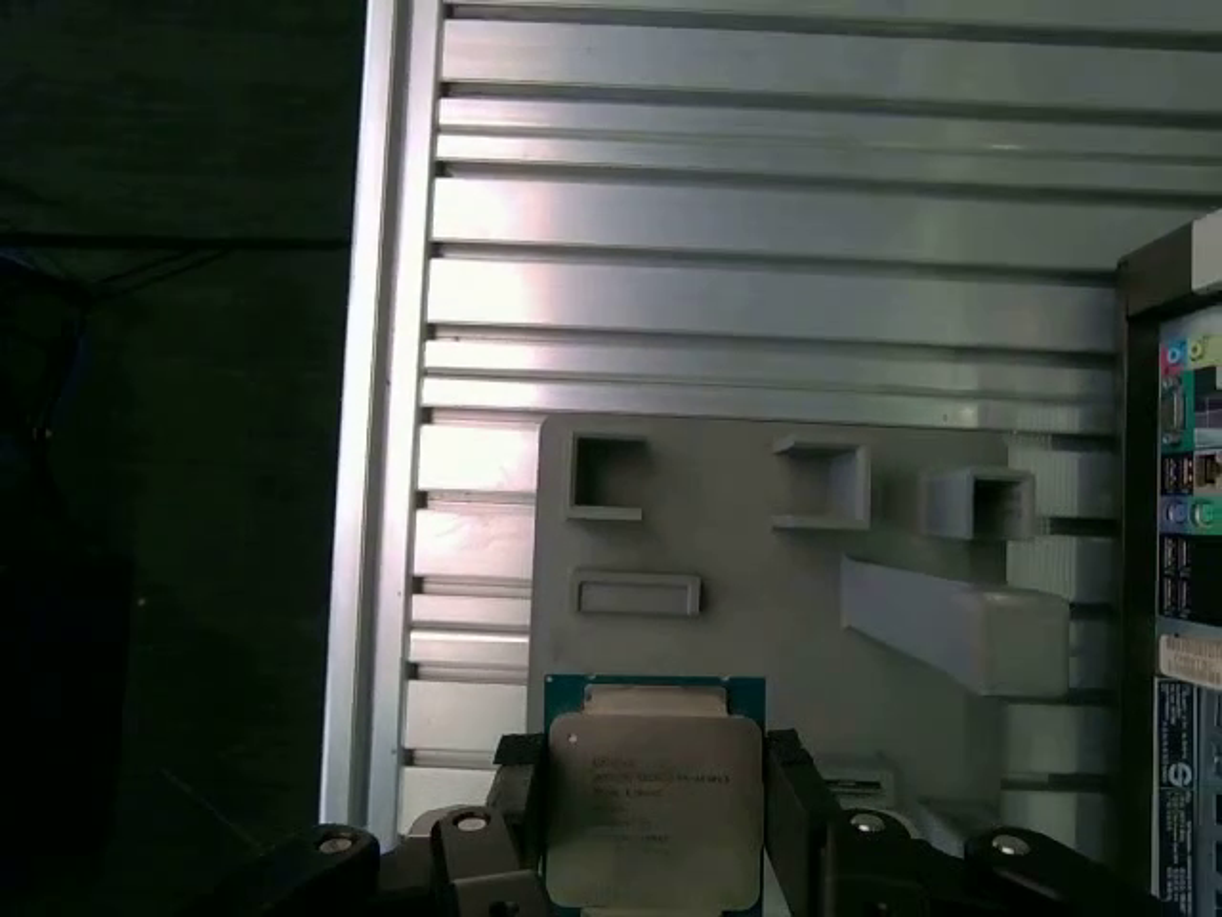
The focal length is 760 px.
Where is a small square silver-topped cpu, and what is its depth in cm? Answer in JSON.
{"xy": [655, 822], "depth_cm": 14.8}
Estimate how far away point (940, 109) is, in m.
0.367
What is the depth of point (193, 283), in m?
1.225
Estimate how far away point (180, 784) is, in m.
1.178
